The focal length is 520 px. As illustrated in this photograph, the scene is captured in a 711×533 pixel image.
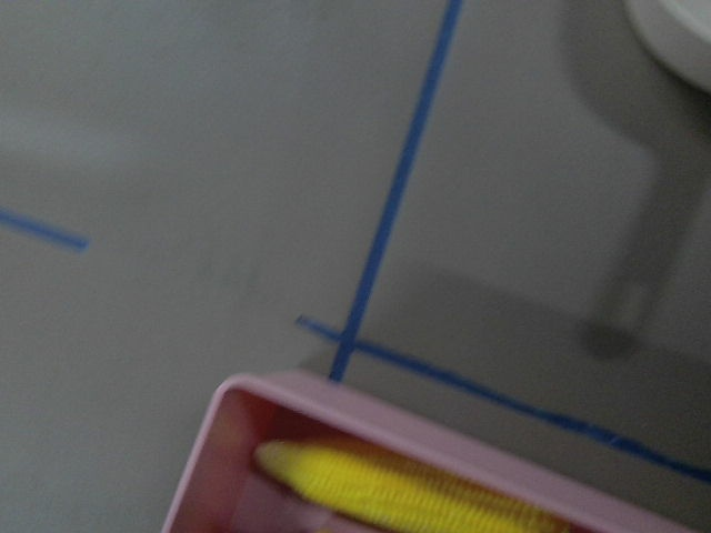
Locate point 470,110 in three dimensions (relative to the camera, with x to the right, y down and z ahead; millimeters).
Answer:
(78, -108, 352)

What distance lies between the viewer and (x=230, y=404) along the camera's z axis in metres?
0.28

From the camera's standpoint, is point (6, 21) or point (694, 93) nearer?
point (694, 93)

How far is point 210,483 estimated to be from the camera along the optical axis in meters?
0.29

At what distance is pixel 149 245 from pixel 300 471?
19.5 cm

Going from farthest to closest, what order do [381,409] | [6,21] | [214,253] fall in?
1. [6,21]
2. [214,253]
3. [381,409]

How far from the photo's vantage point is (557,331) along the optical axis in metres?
0.34

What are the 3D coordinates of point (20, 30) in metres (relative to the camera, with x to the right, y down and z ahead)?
(-0.267, -0.190, 0.407)

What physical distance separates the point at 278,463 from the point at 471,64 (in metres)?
0.29

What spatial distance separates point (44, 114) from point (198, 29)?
0.454 feet

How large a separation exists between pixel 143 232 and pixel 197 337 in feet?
0.29

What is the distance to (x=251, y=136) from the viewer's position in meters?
0.37

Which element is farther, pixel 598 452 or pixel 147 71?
pixel 147 71

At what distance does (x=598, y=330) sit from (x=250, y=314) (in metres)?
0.23

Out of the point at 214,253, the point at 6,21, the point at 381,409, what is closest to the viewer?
the point at 381,409

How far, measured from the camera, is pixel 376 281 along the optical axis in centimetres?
35.5

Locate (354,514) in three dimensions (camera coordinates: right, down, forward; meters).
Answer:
(-0.001, 0.148, 0.311)

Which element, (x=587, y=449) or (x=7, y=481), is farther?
(x=7, y=481)

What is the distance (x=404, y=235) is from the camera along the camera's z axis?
354mm

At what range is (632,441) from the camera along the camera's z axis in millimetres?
327

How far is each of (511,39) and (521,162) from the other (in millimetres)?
85

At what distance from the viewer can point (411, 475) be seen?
303 mm

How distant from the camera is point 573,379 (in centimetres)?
33.4
